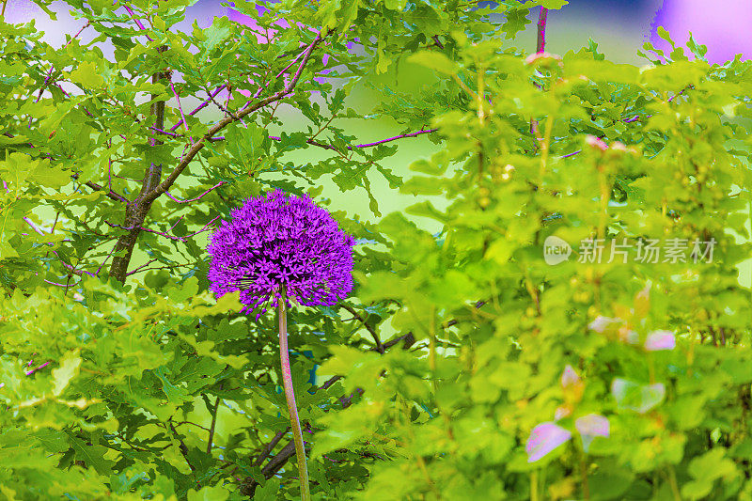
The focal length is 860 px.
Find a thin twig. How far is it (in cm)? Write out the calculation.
Pixel: (198, 196)
Edges: (173, 199), (227, 182)
Size in the image = √((227 - 173)² + (199 - 182)²) = 57 px
Actual size ≈ 4.5 cm
Distance from the camera = focal length × actual size / size in the image = 860 × 4.5 / 57 = 67.9 cm
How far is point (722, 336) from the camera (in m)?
0.428
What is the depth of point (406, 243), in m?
0.407
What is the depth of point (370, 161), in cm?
72.2
